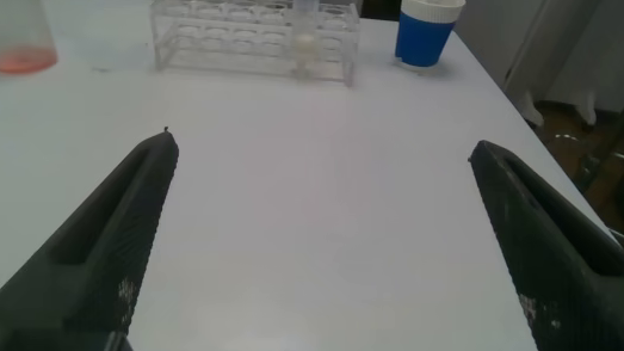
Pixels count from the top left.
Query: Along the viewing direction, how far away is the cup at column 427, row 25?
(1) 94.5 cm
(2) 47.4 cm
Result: 2
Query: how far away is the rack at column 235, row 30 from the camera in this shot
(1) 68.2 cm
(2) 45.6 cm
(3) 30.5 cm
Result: 2
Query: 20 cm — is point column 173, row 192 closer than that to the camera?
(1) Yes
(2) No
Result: 2
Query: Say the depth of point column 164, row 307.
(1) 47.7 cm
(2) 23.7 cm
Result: 2
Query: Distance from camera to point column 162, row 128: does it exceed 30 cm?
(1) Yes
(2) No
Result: 1
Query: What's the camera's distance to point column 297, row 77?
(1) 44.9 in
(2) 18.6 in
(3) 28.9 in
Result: 2
